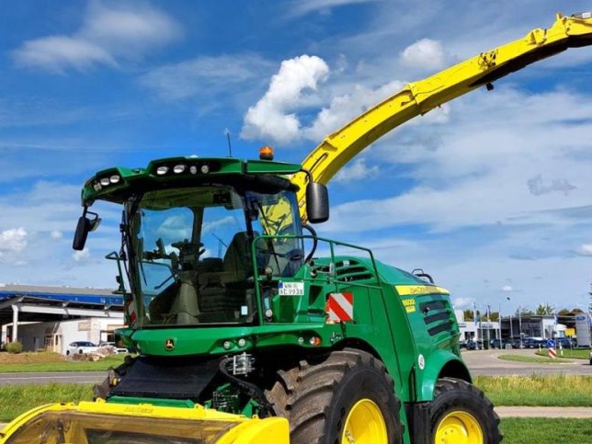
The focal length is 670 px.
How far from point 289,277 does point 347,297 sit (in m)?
0.68

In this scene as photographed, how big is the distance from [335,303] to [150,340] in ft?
5.66

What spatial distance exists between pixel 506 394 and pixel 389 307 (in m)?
12.9

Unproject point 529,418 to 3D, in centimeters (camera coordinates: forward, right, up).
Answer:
(1343, 470, -395)

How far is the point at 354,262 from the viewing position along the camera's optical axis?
7.58 meters

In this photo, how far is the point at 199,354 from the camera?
213 inches

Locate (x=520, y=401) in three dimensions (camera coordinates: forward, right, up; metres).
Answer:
(16.86, 5.66, -4.52)

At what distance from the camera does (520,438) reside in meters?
11.1

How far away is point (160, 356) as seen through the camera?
5.77m

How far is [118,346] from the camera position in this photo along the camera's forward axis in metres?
7.13

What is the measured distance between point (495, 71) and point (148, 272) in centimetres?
795

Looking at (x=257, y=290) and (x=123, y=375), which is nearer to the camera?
(x=257, y=290)

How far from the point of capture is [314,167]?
11833 mm

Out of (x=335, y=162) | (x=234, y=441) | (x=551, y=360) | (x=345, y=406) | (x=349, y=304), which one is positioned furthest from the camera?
(x=551, y=360)

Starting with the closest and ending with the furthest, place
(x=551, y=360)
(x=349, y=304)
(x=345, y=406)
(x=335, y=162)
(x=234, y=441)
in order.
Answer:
(x=234, y=441) < (x=345, y=406) < (x=349, y=304) < (x=335, y=162) < (x=551, y=360)

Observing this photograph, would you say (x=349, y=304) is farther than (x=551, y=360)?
No

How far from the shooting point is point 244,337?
530 centimetres

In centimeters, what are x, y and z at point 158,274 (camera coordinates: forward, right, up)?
(607, -124, -47)

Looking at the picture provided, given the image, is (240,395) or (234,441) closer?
(234,441)

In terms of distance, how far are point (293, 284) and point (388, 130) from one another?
7025mm

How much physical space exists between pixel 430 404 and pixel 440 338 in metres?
1.35

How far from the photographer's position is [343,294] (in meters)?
6.35

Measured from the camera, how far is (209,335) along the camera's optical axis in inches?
212
